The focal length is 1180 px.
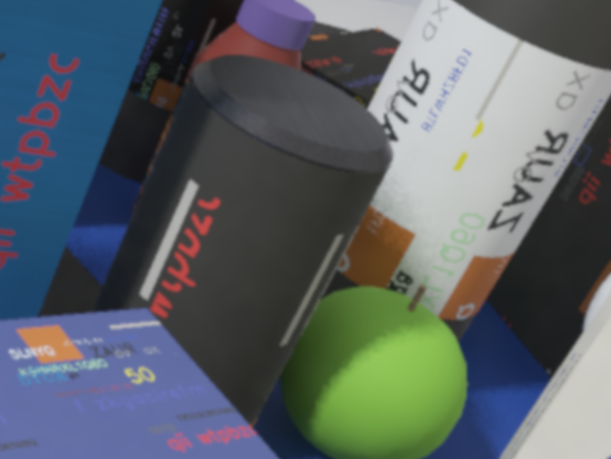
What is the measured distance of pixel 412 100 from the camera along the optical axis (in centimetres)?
44.1

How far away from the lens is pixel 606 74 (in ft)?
1.417

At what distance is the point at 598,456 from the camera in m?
0.393

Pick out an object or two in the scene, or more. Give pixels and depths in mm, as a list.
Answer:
- can (247, 217): 339 mm

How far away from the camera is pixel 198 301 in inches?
13.86

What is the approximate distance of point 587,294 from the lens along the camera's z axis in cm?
55.0

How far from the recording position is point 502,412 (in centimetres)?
51.3
